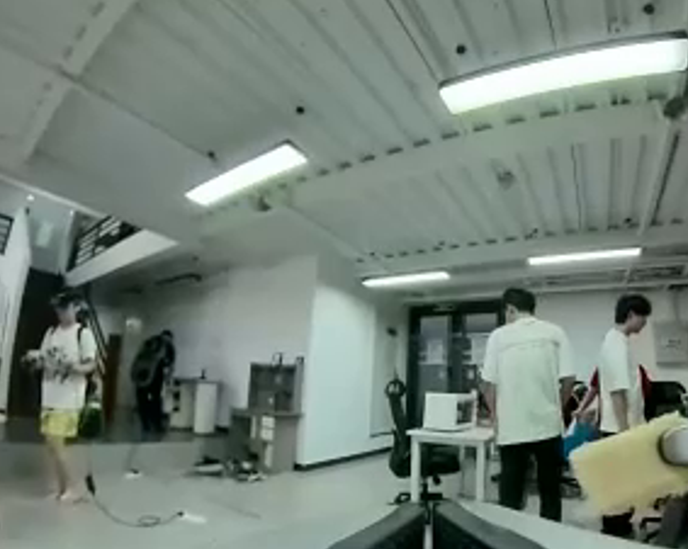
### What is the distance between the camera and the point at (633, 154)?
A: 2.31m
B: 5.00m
A

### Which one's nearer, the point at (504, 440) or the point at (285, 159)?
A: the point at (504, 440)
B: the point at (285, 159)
A

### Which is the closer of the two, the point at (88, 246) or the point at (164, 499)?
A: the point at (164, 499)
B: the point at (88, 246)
A

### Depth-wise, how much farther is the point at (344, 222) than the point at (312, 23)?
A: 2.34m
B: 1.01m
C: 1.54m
A

